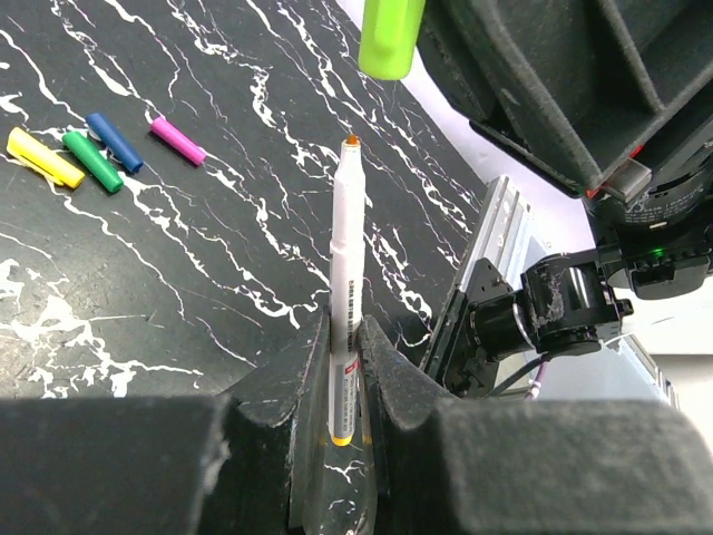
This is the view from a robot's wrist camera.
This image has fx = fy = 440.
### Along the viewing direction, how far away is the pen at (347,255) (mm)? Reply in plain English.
The pen at (347,255) lies at roughly 122 millimeters from the camera.

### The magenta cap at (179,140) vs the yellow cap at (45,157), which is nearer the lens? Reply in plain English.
Looking at the magenta cap at (179,140) and the yellow cap at (45,157), the camera sits closer to the yellow cap.

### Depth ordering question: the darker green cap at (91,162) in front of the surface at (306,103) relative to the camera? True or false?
True.

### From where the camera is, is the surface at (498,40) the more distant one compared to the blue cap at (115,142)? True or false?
False.

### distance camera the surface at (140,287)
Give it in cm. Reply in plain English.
From the viewpoint of this photo, the surface at (140,287) is 27.1 centimeters away.

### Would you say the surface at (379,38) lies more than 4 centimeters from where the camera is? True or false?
True.

